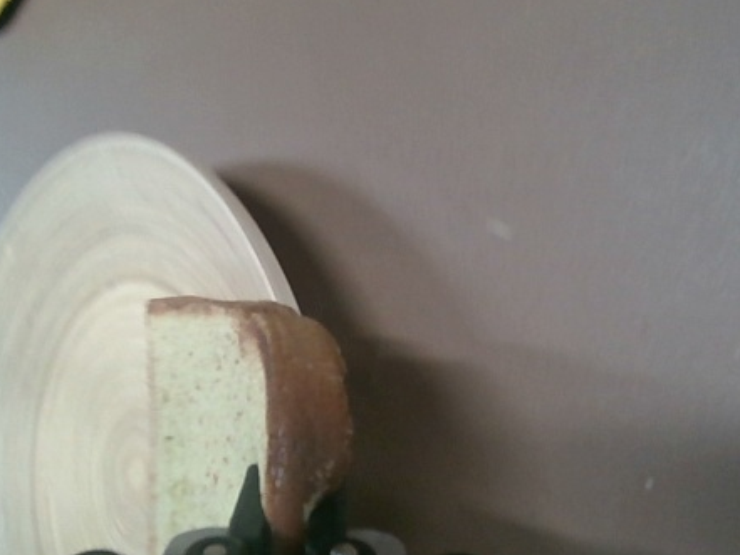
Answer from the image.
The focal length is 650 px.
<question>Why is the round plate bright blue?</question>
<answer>The plate isn't blue; it is a pale cream or light wood colour.</answer>
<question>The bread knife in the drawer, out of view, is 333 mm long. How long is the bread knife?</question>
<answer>333 mm</answer>
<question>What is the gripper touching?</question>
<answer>The gripper's dark fingers are at the brown-crusted edge of a piece of bread or cake.</answer>
<question>How far apart are the table at 608,208 and the plate at 54,376 in real space, point to point (cm)? Digits only.</question>
<answer>28.8</answer>
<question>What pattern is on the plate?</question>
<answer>The plate has a pattern of concentric rings.</answer>
